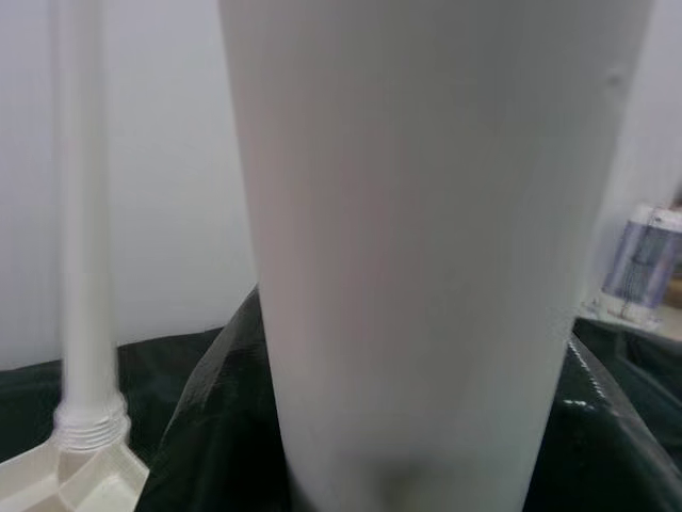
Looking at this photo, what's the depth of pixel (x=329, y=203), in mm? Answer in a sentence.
The camera's distance to pixel (x=329, y=203) comes out to 52 mm.
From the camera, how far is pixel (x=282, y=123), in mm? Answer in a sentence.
The depth at pixel (x=282, y=123) is 52 mm.
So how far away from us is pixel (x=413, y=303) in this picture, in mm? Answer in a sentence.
Seen from the camera, pixel (x=413, y=303) lies at a depth of 54 mm.
